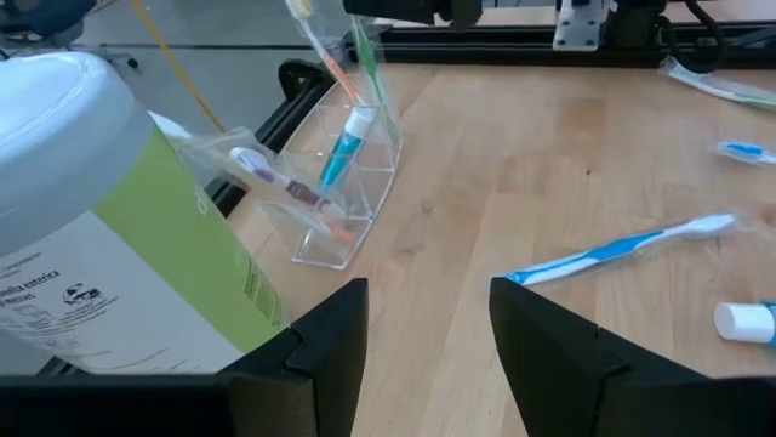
**What is the remaining forward travel for the fingers to reach the blue-and-white toothbrush at pixel (x=705, y=226)? Report lengths in inches.**
That'd be 6.9 in.

